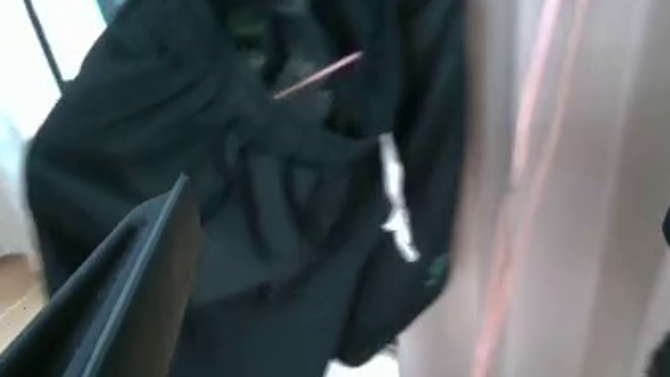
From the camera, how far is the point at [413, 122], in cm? 55.6 centimetres.
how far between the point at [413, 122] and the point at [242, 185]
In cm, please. 17.7 centimetres.
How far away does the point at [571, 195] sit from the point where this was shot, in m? 0.708 metres.
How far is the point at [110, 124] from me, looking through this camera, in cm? 40.7 centimetres.
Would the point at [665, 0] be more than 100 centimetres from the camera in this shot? Nope.
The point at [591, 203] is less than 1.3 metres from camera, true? Yep.
